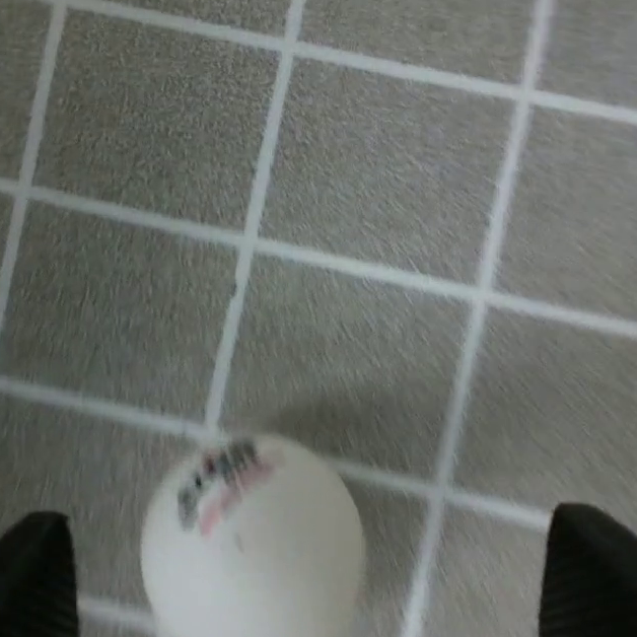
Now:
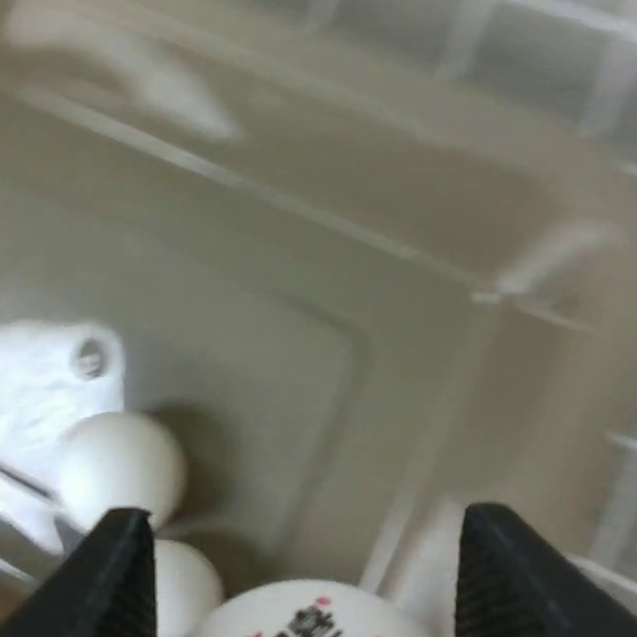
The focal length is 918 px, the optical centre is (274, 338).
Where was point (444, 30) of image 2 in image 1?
out of view
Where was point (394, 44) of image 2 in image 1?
out of view
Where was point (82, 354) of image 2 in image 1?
out of view
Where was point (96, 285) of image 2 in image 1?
out of view
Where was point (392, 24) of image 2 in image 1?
out of view
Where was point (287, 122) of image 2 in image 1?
out of view
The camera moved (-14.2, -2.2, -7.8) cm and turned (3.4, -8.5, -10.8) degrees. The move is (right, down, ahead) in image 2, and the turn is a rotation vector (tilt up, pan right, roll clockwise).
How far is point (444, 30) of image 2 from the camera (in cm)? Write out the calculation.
Same point in image 1: out of view, so can't triangulate
Depth ≈ 29.8 cm
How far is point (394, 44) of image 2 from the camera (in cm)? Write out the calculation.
Same point in image 1: out of view, so can't triangulate
Depth ≈ 30.2 cm
